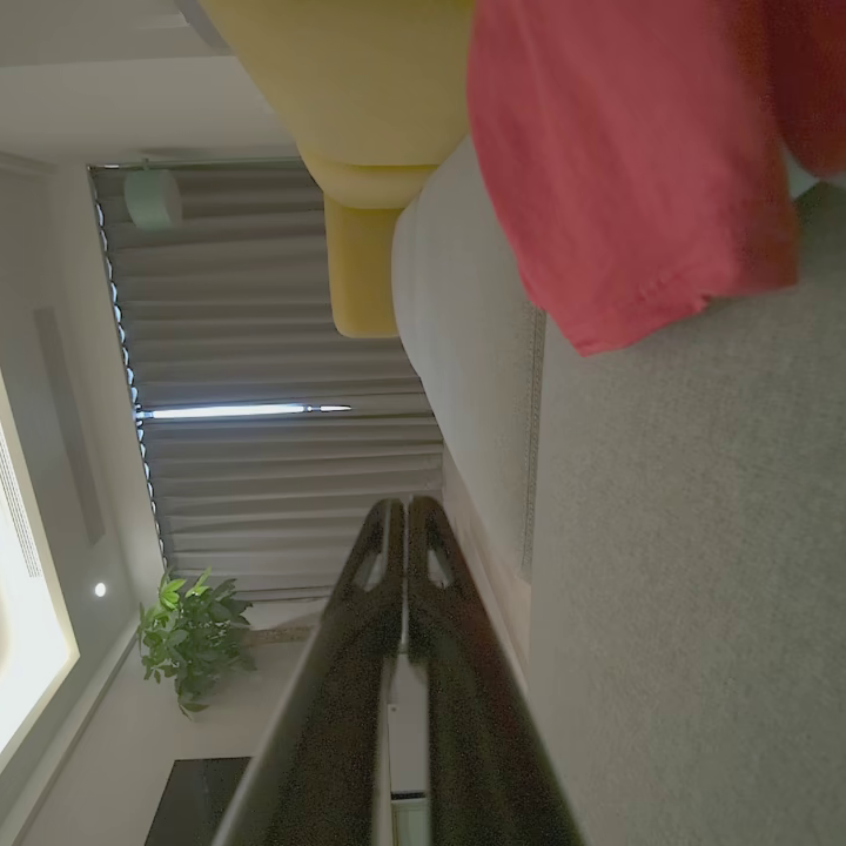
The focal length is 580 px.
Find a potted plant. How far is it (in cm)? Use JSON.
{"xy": [193, 650], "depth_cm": 332.3}
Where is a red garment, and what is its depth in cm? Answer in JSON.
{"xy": [642, 98], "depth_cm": 13.4}
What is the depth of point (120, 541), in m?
4.030
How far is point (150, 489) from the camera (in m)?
3.925
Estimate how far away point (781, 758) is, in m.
0.159
